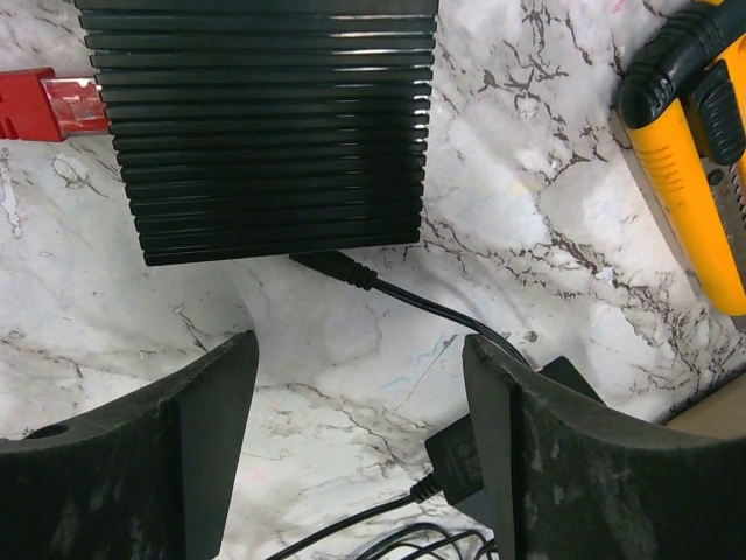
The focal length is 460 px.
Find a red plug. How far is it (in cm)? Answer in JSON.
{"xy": [44, 107], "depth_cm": 9.0}
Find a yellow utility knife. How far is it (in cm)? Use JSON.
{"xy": [682, 93], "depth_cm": 12.2}
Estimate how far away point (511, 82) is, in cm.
12.7
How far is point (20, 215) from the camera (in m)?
0.116
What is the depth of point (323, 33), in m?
0.086
